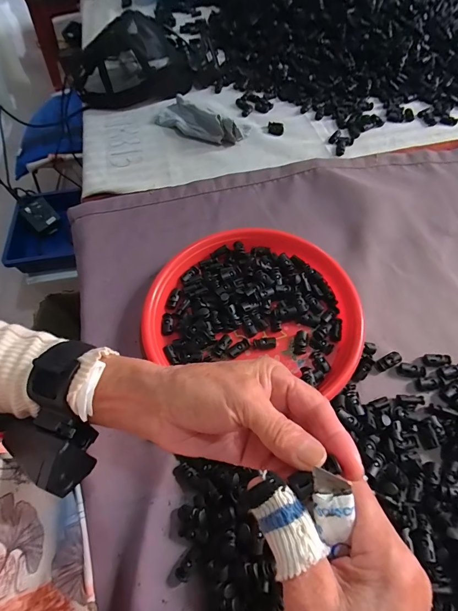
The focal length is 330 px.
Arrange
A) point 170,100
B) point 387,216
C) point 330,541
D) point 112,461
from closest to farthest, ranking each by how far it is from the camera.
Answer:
1. point 330,541
2. point 112,461
3. point 387,216
4. point 170,100

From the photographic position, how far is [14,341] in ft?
0.854

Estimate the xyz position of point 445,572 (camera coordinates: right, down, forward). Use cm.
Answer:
(18.9, 23.3, 29.0)

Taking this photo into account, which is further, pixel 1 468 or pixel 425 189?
pixel 425 189

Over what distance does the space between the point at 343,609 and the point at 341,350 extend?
274 mm

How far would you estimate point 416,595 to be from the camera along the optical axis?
14.2 centimetres

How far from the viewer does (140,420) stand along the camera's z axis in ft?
0.701

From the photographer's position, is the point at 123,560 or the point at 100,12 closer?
the point at 123,560

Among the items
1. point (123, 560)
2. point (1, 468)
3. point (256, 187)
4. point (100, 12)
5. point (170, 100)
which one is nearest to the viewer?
point (1, 468)

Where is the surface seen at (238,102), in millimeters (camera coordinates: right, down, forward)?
(19, -402, 659)

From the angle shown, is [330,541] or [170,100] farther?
[170,100]

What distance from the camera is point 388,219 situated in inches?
18.93

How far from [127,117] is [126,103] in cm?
3.1

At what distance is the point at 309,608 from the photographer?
0.140 m

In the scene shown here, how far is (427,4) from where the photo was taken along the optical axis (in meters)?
0.663

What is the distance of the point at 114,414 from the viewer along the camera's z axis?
227mm

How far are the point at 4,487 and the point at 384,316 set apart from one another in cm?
41.9

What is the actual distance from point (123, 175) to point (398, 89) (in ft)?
1.810

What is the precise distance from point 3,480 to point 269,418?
0.203 m

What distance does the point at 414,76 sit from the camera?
644 mm

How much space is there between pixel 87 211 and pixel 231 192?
0.761 feet

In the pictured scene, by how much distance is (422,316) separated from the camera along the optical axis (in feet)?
1.373

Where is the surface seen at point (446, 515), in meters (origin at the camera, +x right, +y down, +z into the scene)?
(0.204, 0.197, 0.312)
